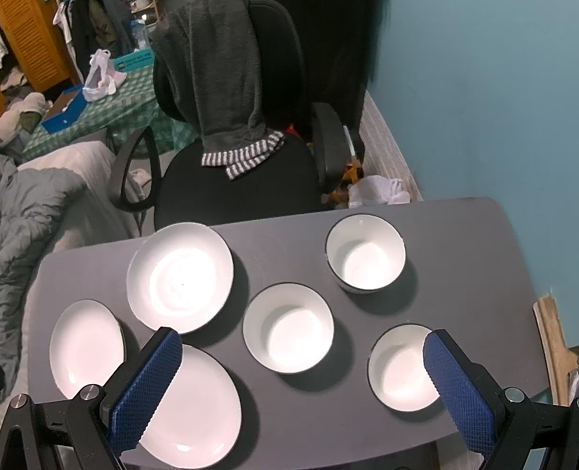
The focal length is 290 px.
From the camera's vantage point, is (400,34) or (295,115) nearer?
(400,34)

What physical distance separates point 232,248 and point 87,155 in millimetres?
970

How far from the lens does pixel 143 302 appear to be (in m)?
0.384

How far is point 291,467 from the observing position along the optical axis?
287mm

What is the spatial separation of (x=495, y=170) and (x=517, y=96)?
164 millimetres

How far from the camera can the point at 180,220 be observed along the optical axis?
2.422ft

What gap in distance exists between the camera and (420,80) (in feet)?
2.173

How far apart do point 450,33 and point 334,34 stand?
484 millimetres

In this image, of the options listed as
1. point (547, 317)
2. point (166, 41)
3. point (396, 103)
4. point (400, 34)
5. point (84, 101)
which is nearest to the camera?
point (547, 317)

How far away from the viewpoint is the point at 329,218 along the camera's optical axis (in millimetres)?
465

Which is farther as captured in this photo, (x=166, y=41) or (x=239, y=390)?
(x=166, y=41)

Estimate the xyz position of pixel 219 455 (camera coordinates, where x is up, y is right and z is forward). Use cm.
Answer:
(-26.9, -9.1, 27.8)

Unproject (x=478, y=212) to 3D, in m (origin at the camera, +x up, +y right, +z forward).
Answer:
(0.046, 0.345, 0.457)

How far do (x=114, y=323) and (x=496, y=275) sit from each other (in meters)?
0.615

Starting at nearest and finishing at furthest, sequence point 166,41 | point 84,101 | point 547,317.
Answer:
point 547,317
point 166,41
point 84,101

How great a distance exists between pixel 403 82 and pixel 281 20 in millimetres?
407

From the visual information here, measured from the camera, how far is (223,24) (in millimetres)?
609

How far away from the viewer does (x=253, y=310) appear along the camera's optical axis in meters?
0.348

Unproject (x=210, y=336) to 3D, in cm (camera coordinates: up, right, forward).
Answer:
(-13.9, -11.2, 38.0)

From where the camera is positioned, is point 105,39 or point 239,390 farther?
point 105,39

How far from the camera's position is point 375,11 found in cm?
76.2

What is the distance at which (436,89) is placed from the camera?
59.9cm

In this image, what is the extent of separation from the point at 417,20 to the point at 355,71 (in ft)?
1.446
